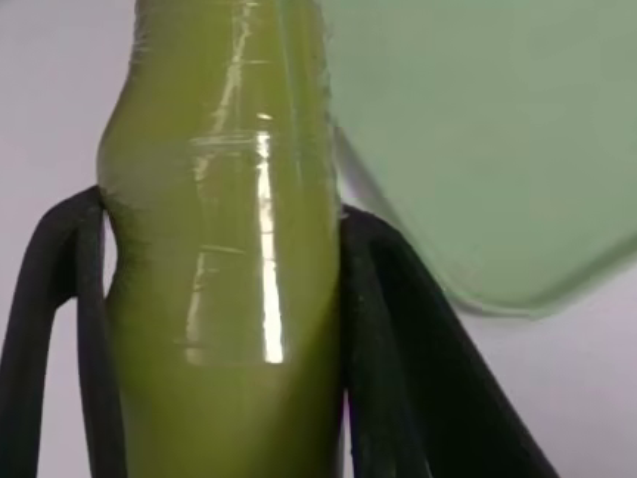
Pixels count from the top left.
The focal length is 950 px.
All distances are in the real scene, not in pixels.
Q: How far do you reckon point (454, 121) is from point (3, 155)?
A: 18.1 centimetres
Q: What depth would a depth sensor at the camera report for point (507, 73)?
A: 38.4 centimetres
Q: Assess if point (454, 121) is at a larger distance from the camera than point (157, 177). Write 1 for yes and 0 for no.
A: 1
Q: what's the real distance point (507, 73) to point (472, 267)
A: 7.6 centimetres
